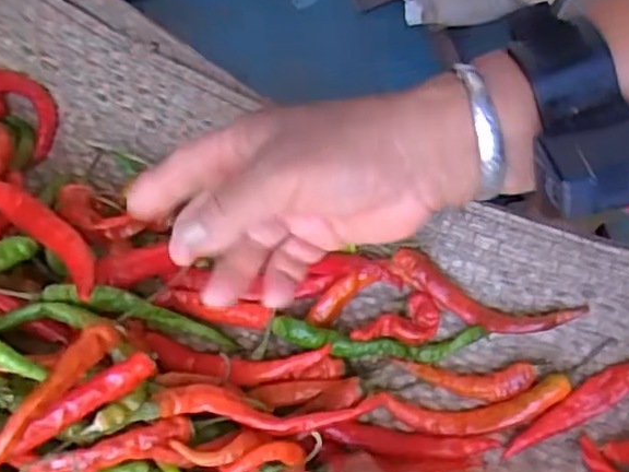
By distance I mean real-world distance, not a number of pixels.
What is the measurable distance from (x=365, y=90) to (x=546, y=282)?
663 millimetres

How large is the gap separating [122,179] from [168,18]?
595 millimetres

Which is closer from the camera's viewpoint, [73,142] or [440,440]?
[440,440]

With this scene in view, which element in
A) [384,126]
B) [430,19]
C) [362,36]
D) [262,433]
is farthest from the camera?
[362,36]

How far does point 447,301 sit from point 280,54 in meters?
0.680

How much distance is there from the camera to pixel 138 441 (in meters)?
0.340

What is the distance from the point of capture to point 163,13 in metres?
0.994

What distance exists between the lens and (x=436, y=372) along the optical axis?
0.376 meters

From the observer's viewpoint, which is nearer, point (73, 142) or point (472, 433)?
point (472, 433)

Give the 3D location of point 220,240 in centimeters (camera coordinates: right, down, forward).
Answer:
(-3.4, 0.2, 28.9)

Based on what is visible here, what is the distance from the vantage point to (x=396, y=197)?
27.5 cm

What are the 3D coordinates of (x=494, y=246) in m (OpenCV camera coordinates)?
(0.104, 0.006, 0.386)

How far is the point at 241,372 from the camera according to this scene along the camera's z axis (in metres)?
0.383

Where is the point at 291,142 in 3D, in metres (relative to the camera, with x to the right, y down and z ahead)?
(-0.007, -0.035, 0.272)

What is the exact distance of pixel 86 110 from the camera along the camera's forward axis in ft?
1.589

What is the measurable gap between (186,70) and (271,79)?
533 mm

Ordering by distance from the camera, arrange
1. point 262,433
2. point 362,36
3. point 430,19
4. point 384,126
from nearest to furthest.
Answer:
point 384,126, point 262,433, point 430,19, point 362,36

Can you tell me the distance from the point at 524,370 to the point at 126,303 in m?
0.212

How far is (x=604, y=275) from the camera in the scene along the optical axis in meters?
0.361

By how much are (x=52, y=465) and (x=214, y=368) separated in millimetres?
87

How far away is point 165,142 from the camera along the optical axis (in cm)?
46.8

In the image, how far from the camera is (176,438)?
0.345 m
